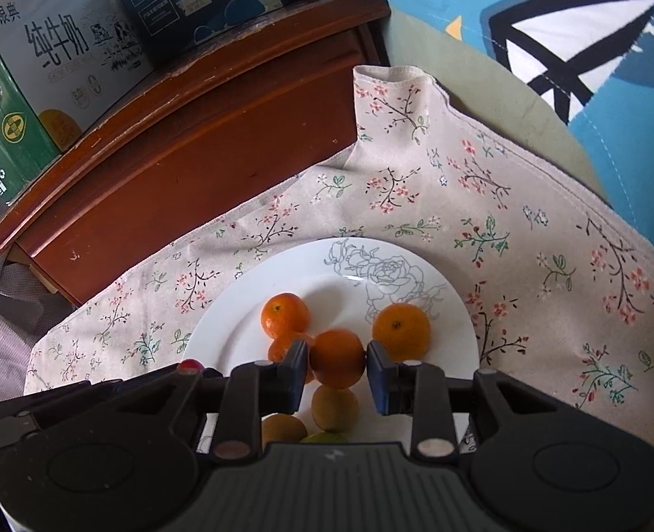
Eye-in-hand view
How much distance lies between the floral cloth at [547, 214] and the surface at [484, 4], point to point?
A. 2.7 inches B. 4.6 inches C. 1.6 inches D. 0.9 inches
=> B
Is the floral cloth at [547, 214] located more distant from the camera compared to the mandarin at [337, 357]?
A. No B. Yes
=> B
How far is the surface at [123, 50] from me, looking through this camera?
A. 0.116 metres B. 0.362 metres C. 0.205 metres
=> B
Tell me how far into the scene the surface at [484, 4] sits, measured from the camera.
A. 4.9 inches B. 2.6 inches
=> A
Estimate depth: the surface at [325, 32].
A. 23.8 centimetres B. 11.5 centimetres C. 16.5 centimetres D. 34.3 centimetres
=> A
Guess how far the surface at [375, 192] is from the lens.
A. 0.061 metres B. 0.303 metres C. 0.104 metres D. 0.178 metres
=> B
